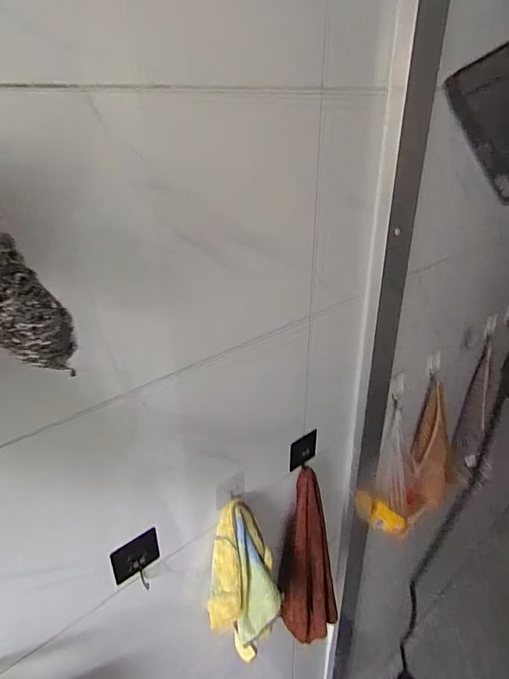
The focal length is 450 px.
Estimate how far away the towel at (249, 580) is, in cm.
75.3
